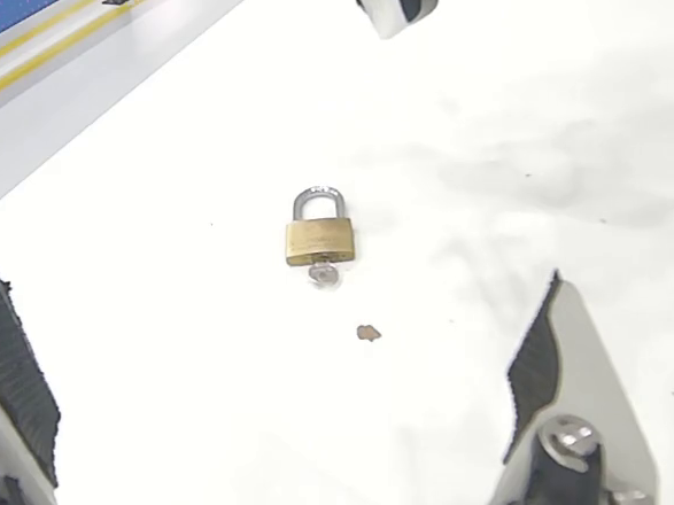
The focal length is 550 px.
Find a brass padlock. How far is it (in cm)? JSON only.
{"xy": [315, 241], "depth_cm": 35.8}
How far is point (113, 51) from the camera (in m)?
2.205
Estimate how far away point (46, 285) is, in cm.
38.6
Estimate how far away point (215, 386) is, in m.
0.306
